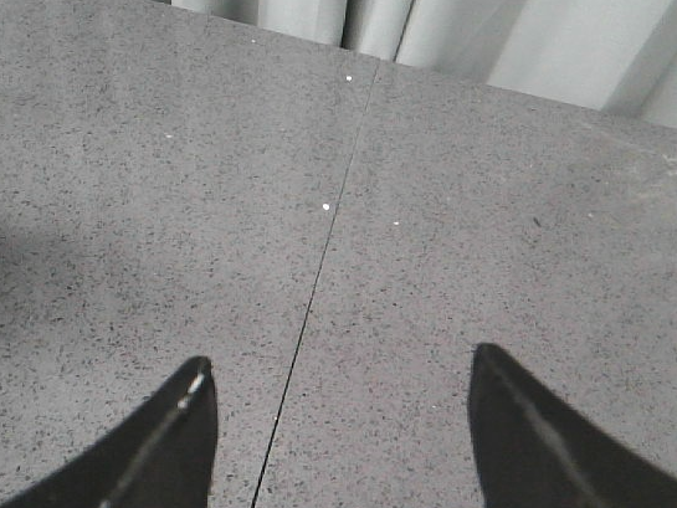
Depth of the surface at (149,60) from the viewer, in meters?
Approximately 0.583 meters
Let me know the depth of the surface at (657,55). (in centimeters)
Approximately 61.5 centimeters
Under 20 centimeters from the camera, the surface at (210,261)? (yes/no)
No
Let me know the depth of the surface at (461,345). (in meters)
Approximately 0.431 meters
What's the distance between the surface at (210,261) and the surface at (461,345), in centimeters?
Approximately 18.8 centimeters
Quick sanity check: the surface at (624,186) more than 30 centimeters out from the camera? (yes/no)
Yes
